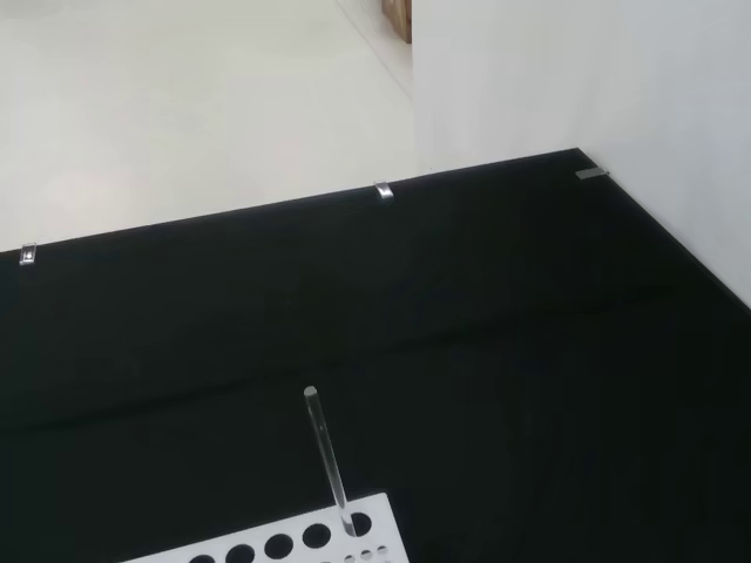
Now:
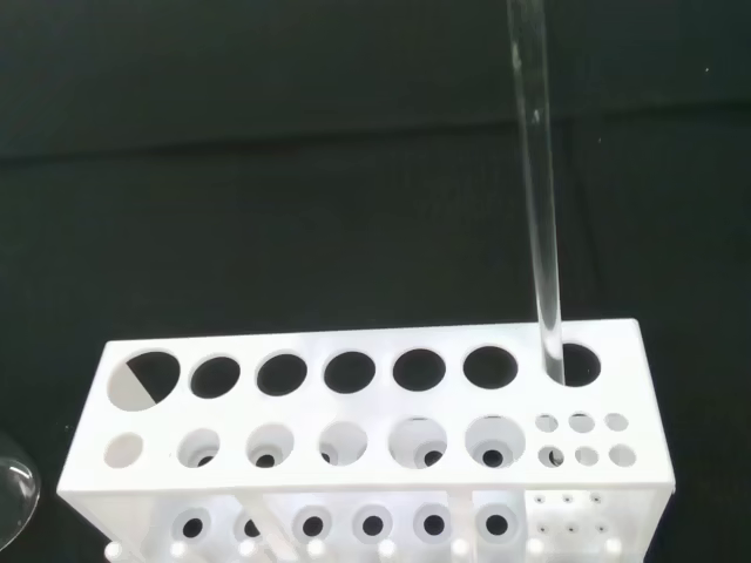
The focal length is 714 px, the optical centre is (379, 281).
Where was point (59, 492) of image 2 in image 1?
out of view
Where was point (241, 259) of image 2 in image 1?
[134, 495]
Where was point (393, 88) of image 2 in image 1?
[218, 351]
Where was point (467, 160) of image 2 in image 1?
[277, 396]
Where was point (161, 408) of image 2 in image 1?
out of view
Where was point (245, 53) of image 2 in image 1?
[101, 335]
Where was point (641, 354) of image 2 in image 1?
[389, 511]
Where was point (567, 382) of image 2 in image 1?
[356, 535]
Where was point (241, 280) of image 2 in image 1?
[137, 511]
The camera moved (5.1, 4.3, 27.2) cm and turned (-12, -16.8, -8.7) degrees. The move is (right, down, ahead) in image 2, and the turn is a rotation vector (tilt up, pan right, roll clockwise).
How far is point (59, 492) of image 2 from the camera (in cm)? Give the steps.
In image 1: out of view, so can't triangulate
Depth ≈ 27.6 cm
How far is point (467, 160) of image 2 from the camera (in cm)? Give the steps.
In image 1: (277, 396)
Lens distortion: small
With the camera's turn undone = (277, 396) rotated by (12, 16.8, 8.7) degrees = (483, 244)
Shift in y = 244 − 160 = 84 px
Pixels from centre = 244 − 281 = -37 px
Depth = (focal length × move down − pixels from centre × move ahead) ÷ shift = (714 × 4.3 − (-37) × 27.2) ÷ 84 = (3070.2 − (-1006.4)) ÷ 84 = 4076.6 ÷ 84 = 48.5 cm
